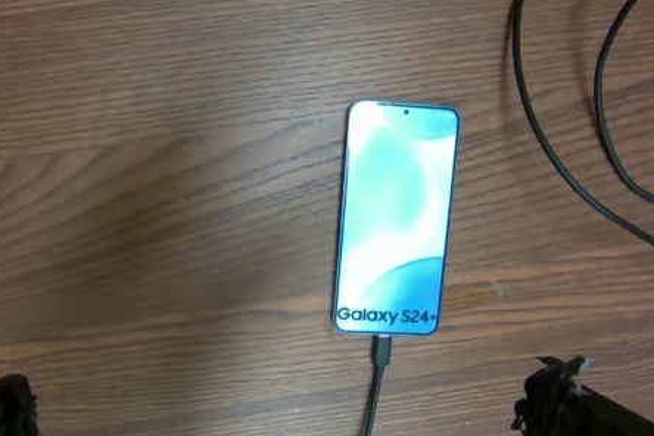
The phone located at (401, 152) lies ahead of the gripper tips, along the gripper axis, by 241 millimetres.
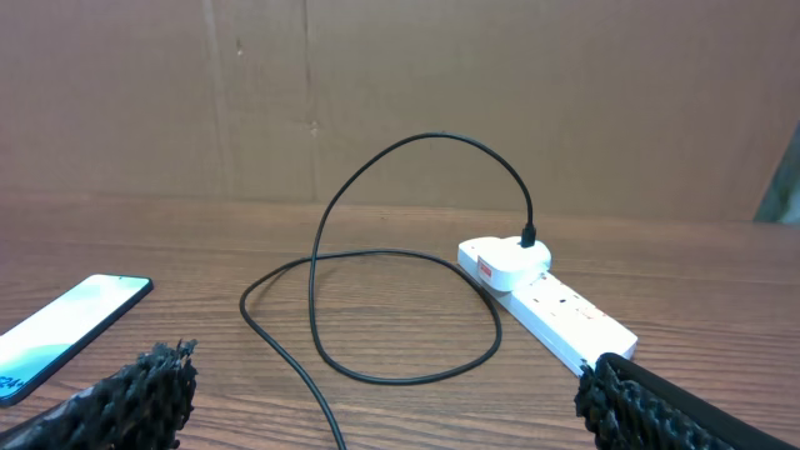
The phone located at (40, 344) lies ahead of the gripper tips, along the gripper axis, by 197 millimetres.
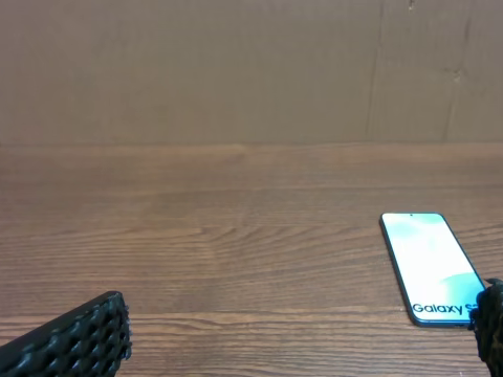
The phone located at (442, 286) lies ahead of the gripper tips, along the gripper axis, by 171 millimetres.
